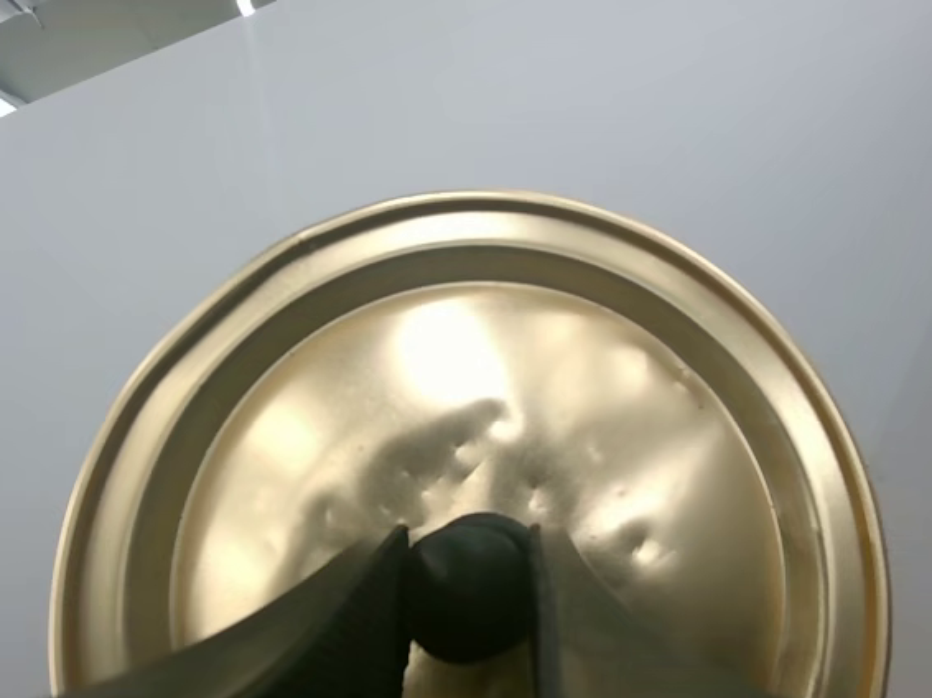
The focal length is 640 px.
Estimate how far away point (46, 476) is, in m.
0.40
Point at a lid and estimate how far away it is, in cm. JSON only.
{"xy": [433, 358], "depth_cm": 15.0}
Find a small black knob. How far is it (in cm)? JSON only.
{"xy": [466, 593], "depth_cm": 11.6}
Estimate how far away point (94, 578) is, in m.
0.13
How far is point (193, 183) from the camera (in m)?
0.39
